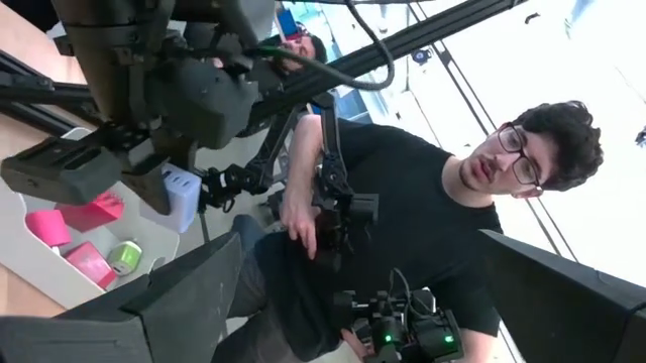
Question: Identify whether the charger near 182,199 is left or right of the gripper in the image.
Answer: Left

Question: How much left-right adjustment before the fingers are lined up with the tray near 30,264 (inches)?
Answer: Left: 11.8 in

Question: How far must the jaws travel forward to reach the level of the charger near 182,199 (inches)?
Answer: 6.3 in

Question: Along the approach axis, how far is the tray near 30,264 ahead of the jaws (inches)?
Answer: 6.8 in

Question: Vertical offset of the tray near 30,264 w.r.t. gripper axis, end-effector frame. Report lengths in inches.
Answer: Down: 5.0 in

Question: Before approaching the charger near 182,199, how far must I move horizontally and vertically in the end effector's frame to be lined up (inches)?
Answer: Left: 5.3 in; down: 2.0 in

